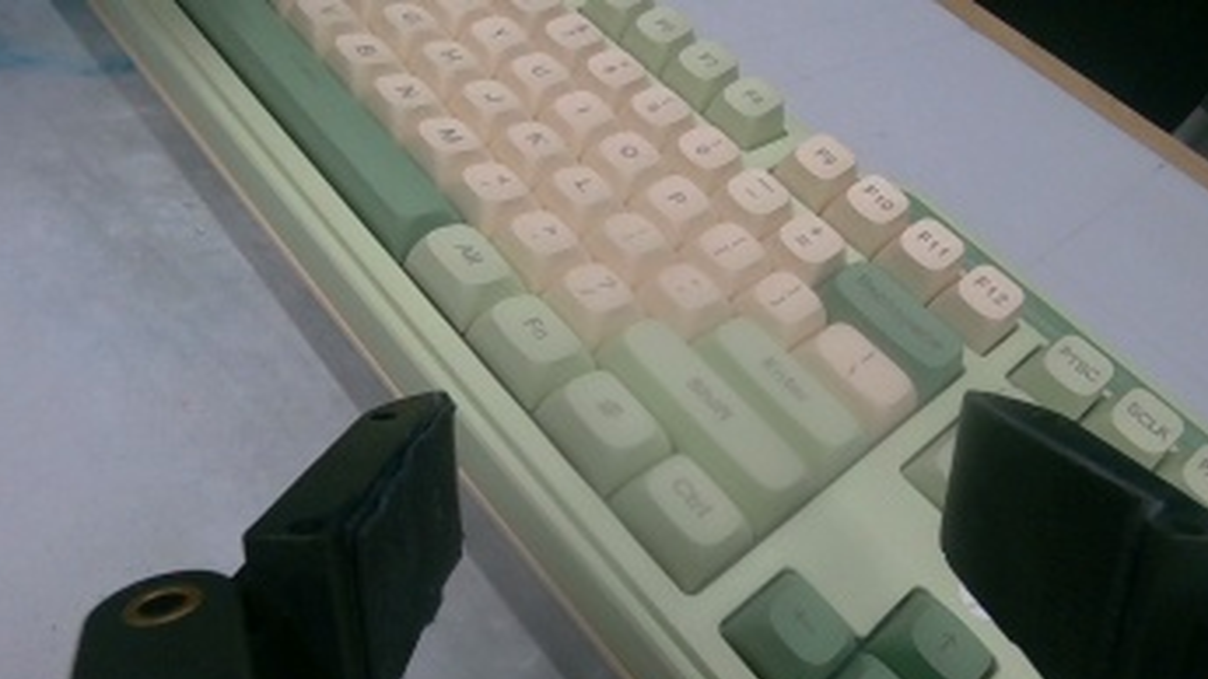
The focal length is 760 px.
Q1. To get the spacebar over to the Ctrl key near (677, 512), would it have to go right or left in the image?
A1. right

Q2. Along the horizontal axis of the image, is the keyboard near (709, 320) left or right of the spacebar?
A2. right

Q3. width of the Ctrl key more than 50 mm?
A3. no

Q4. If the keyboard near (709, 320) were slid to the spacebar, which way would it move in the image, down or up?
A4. up

